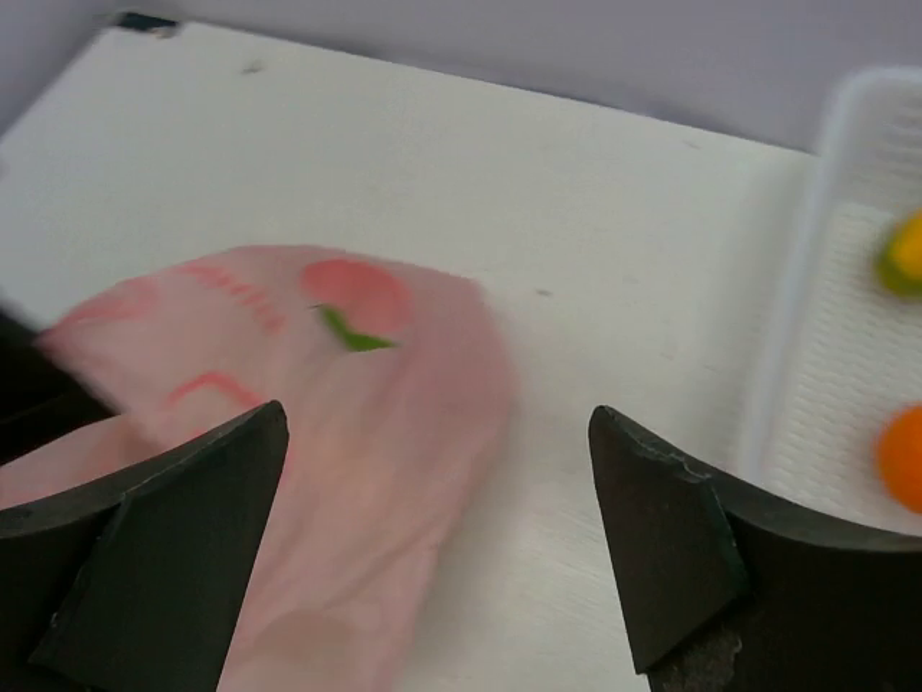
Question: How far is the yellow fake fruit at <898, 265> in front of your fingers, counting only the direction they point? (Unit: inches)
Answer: 8 inches.

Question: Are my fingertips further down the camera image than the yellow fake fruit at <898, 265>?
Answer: Yes.

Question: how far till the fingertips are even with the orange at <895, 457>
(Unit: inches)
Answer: 3 inches.

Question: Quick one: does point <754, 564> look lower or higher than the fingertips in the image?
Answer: Lower.

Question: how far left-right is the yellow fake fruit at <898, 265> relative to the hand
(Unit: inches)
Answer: Right 12 inches.

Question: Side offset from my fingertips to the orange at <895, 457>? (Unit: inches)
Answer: Right 10 inches.

